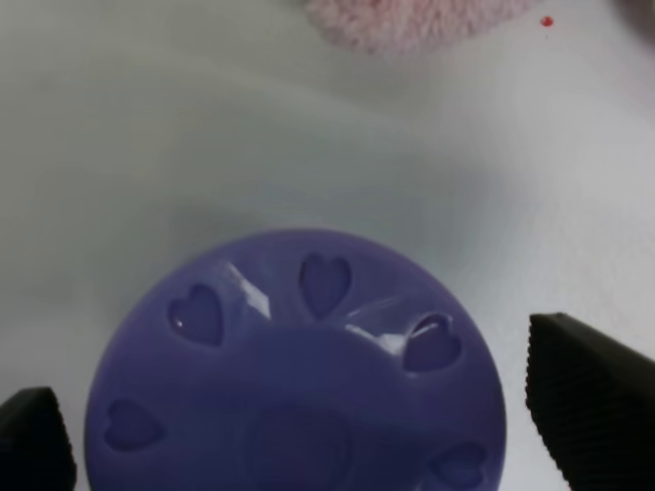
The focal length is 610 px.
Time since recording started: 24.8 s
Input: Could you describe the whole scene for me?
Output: A shiny purple disc-like object with heart shapes pressed into its rim rests on a whitish surface, partly cut off by the bottom of the frame. Dark ridged gripper tips reach in from the left and right edges. At the top there is a fuzzy pink item, with a small red dot on the surface near it.
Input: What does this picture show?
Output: A round, glossy purple object with heart-shaped dents around its edge sits on a pale surface, with black gripper fingers on either side and something fuzzy and pink at the top.
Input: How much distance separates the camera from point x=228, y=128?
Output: about 14.3 cm
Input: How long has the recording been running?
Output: 24.8 seconds
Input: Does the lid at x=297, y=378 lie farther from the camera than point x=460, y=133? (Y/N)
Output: N
